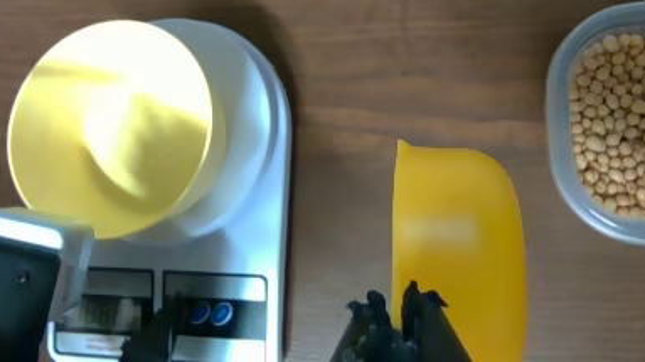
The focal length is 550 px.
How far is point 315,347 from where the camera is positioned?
340 mm

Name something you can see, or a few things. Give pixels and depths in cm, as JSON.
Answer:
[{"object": "scale", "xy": [261, 154], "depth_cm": 32.8}, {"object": "yellow scoop", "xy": [458, 248], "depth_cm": 11.3}, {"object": "bowl", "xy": [111, 125], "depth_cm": 35.0}]

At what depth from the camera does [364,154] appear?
1.141 ft

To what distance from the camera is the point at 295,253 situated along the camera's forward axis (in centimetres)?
35.1

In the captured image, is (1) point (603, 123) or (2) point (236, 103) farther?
(2) point (236, 103)

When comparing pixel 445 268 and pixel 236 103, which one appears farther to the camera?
pixel 236 103

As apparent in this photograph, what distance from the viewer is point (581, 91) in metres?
0.26

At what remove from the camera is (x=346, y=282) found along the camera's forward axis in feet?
1.12

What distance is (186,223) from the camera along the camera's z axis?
12.91 inches

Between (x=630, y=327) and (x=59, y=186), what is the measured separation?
33.2 centimetres

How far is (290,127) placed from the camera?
0.35m

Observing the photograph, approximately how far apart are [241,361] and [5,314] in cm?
14.4

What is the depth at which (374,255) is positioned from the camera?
0.34 meters

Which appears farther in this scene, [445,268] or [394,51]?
[394,51]

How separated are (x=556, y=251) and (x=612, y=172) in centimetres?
7.3

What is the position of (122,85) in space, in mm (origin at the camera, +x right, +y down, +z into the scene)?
(-121, -59, 345)

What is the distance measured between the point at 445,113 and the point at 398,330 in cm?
27.3

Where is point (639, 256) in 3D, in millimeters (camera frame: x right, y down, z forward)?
(182, 44, 298)
